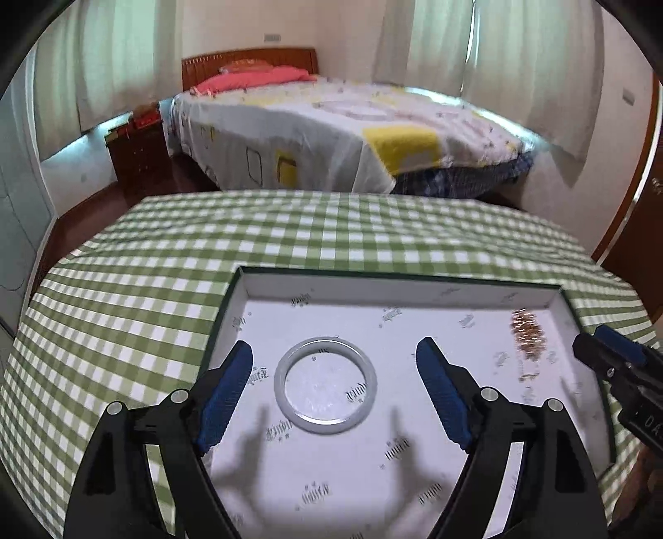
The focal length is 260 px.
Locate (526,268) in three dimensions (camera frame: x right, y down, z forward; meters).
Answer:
(0.243, -0.011, 0.255)

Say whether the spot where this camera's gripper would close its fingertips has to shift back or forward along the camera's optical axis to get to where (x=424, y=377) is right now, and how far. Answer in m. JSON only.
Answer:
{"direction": "back", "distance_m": 0.028}

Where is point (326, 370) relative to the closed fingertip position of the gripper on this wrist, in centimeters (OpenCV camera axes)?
(-0.6, 3.1, 4.3)

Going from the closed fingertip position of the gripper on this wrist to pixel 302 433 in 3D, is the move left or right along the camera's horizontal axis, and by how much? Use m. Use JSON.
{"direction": "left", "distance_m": 0.021}

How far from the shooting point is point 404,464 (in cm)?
12.8

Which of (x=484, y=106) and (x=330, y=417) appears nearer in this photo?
(x=330, y=417)

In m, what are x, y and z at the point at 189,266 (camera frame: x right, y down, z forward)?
(-0.155, -0.012, 0.238)

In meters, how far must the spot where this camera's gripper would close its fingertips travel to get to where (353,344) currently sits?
0.062

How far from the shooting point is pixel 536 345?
0.572 ft

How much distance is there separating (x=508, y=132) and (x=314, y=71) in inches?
80.50

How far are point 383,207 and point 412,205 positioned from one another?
0.051 metres

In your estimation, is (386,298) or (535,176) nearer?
(386,298)

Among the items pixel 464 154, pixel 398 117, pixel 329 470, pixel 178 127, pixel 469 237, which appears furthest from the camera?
pixel 178 127

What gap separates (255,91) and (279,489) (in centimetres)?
156.2

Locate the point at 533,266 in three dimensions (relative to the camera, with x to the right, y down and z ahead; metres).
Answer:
(0.261, -0.015, 0.259)

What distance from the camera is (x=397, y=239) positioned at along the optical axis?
0.282 metres

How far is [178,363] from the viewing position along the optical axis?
6.56 inches

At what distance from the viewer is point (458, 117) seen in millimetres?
827

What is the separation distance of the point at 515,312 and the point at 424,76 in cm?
181.0

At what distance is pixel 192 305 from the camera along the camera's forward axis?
0.206 meters

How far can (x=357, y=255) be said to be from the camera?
10.31 inches

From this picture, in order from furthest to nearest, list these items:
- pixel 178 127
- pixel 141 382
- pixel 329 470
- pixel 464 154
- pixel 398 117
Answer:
pixel 178 127, pixel 464 154, pixel 398 117, pixel 141 382, pixel 329 470

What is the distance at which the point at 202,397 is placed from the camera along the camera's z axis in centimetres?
7.1

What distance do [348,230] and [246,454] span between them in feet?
0.810

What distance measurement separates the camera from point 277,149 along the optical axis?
0.548m

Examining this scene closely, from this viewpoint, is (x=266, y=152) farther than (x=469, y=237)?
Yes

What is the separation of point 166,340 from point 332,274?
0.155 m
